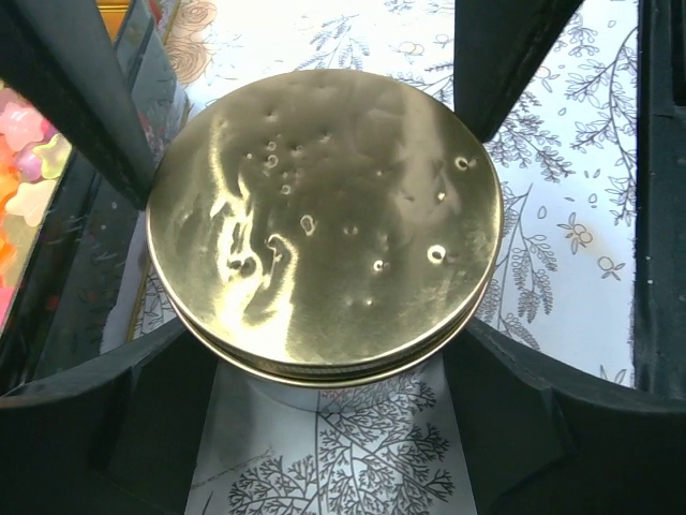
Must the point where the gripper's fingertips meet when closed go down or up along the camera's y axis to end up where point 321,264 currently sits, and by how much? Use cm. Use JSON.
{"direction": "up", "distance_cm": 1.7}

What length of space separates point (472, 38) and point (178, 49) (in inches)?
7.31

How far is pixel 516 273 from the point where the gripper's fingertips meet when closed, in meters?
0.073

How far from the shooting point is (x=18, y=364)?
103 millimetres

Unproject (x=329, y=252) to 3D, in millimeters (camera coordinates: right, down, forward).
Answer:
(-1, -2, 90)

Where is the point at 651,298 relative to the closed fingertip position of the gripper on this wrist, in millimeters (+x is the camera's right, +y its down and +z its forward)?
(120, -4, 7)

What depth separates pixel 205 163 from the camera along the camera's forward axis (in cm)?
10.2

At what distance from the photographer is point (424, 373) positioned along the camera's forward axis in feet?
0.475

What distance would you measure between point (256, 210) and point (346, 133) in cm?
3.0

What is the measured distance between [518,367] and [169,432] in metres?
0.083

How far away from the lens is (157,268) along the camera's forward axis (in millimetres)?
91

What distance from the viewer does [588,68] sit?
21.1 cm

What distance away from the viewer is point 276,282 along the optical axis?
0.287 feet

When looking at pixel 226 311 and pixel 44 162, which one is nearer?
pixel 226 311

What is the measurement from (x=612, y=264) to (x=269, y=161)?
0.139 meters

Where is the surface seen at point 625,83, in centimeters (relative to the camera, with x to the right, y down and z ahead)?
(14.4, -8.8, 20.5)

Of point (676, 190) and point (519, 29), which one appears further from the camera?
point (676, 190)

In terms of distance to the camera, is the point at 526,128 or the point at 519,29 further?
the point at 526,128

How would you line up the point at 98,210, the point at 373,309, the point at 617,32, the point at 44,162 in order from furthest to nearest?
the point at 617,32, the point at 44,162, the point at 98,210, the point at 373,309

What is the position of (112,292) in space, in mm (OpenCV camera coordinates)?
(-77, 11, 144)

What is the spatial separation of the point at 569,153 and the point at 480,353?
0.413 ft

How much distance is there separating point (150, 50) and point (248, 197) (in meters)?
0.112

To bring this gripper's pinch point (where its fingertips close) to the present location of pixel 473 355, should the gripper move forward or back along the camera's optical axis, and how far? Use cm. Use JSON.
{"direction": "back", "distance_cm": 3.6}

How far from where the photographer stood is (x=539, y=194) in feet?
0.579

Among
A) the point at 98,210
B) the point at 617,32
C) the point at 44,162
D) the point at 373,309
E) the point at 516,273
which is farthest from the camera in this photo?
the point at 617,32

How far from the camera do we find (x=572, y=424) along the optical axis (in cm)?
6.6

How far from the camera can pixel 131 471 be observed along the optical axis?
8.4 centimetres
